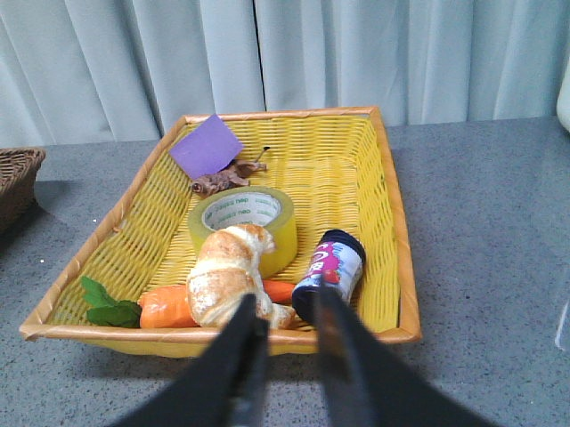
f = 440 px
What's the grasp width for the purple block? About 3.2 inches across.
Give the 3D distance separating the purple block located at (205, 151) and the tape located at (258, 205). About 4.6 inches.
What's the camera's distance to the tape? Looks like 19.3 inches.
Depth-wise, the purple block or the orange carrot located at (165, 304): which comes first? The orange carrot sits closer.
